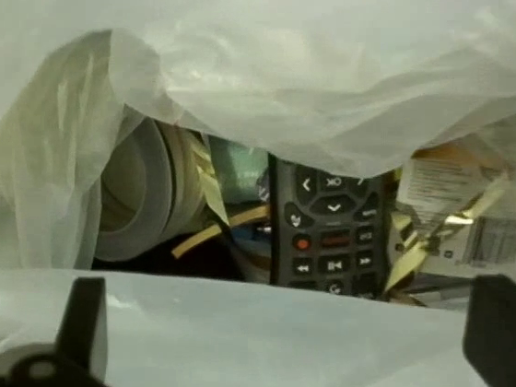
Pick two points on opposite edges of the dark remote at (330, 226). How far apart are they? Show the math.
Actual span ≈ 4.6 cm
Opposite edges: (272, 226), (387, 227)
Apparent span = √((387 − 272)² + (227 − 226)²) = 115 px
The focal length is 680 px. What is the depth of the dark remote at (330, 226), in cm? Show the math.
Depth = focal length × actual span / apparent span = 680 × 4.6 / 115 = 27.2 cm
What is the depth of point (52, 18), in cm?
13.5
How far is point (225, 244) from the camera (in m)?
0.299
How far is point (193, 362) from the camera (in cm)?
21.7
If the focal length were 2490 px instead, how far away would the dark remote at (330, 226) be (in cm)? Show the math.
Depth = focal length × actual span / apparent span = 2490 × 4.6 / 115 = 99.6 cm
